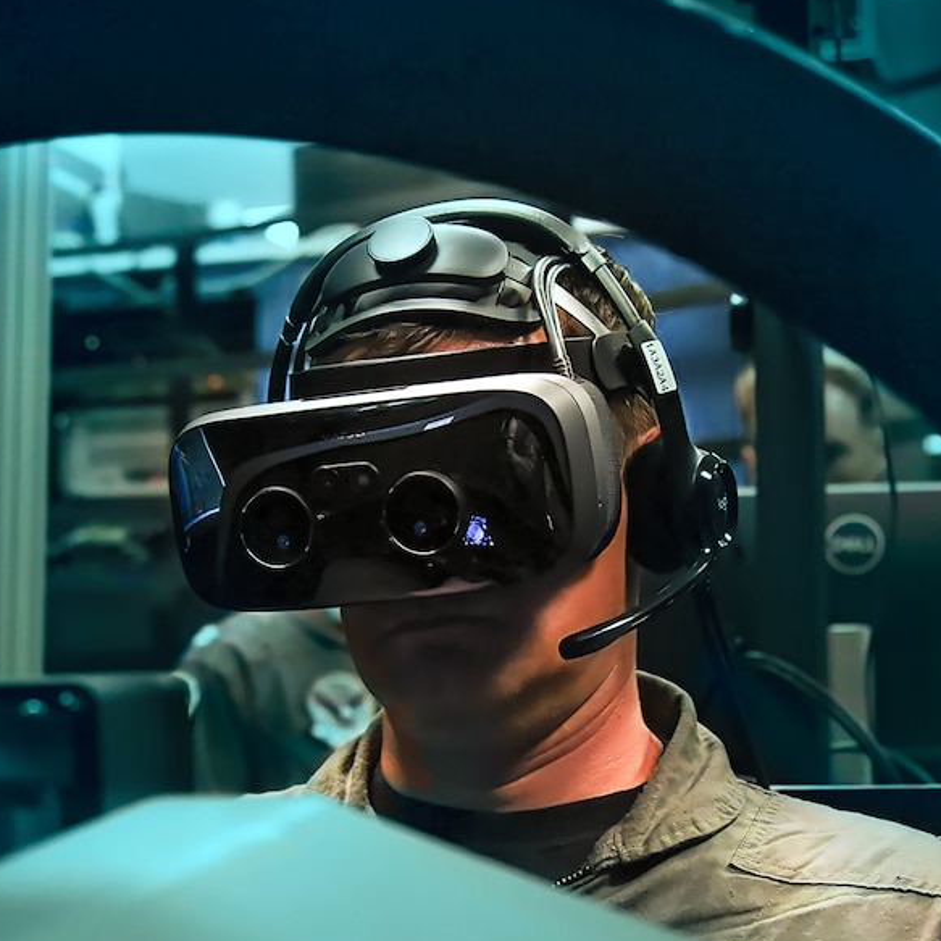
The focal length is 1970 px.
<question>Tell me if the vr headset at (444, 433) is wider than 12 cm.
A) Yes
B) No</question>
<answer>A) Yes</answer>
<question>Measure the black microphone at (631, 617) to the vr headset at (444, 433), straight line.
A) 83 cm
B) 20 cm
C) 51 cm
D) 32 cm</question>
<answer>B) 20 cm</answer>
